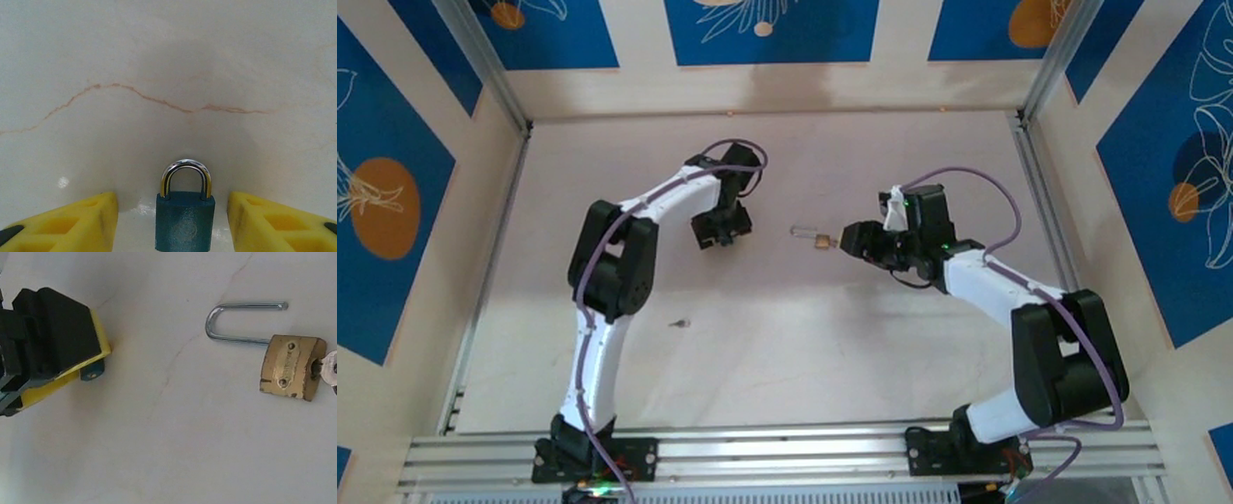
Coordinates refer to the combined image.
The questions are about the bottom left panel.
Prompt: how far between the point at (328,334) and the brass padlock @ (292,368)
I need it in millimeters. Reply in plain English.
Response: Measured in 3D, the distance from the point at (328,334) to the brass padlock @ (292,368) is 24 millimeters.

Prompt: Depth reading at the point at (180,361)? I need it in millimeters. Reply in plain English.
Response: The picture puts the point at (180,361) at a depth of 252 millimeters.

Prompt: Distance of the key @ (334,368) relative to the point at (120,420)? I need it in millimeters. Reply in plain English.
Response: The distance of the point at (120,420) from the key @ (334,368) is about 174 millimeters.

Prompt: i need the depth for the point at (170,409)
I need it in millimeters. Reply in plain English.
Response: The range from the camera to the point at (170,409) is 252 millimeters.

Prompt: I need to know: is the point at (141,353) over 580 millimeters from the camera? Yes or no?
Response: No

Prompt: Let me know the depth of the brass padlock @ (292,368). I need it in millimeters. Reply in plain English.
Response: The depth of the brass padlock @ (292,368) is 173 millimeters.

